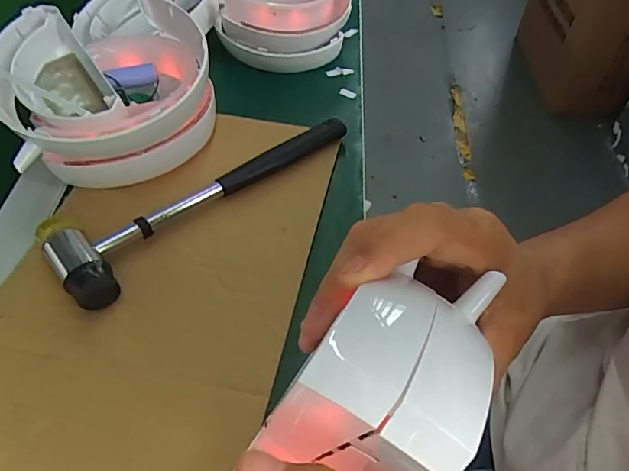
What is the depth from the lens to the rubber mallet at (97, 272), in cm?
37.8
